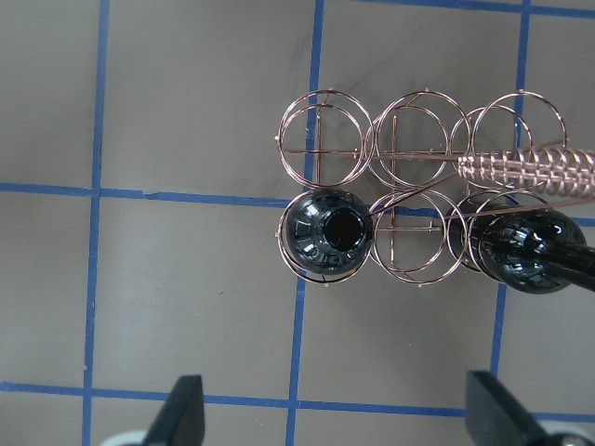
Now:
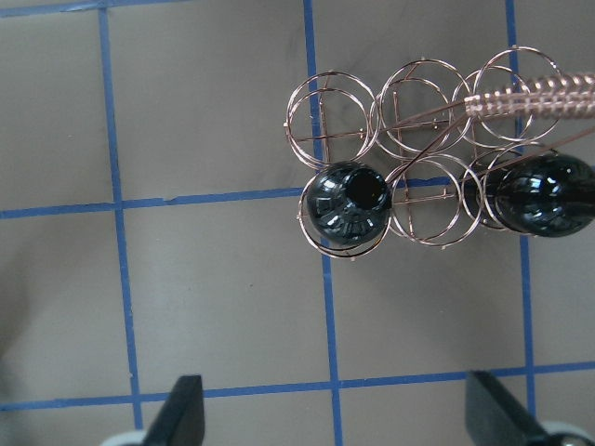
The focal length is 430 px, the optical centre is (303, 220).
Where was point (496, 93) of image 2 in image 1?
[492, 158]
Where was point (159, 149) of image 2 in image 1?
[146, 140]
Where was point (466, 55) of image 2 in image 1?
[471, 87]
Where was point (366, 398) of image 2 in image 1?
[323, 421]
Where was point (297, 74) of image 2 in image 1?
[298, 84]
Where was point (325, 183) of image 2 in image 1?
[308, 207]
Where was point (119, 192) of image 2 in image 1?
[98, 179]
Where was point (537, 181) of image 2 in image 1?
[523, 235]
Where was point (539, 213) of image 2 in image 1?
[520, 267]
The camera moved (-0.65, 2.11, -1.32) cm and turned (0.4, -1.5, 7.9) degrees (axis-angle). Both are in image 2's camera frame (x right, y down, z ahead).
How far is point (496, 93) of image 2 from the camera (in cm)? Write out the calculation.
Match in image 1: (492, 158)
Lens distortion: small
With the camera's turn undone = (492, 158) rotated by (-0.4, 1.5, -7.9) degrees = (495, 134)
Shift in y = 134 - 93 = 41 px
Pixels from centre = 134 - 220 = -86 px
Depth = (focal length * move down - pixels from centre * move ahead) / shift = (430 * 2.11 - (-86) * (-1.32)) / 41 = (907.3 - 113.52) / 41 = 793.78 / 41 = 19.4 cm
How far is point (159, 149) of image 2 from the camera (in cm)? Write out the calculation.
Match in image 1: (146, 140)
Lens distortion: small
With the camera's turn undone = (146, 140) rotated by (-0.4, 1.5, -7.9) degrees = (150, 165)
Shift in y = 165 - 149 = 16 px
Pixels from centre = 165 - 220 = -55 px
Depth = (focal length * move down - pixels from centre * move ahead) / shift = (430 * 2.11 - (-55) * (-1.32)) / 16 = (907.3 - 72.6) / 16 = 834.7 / 16 = 52.2 cm
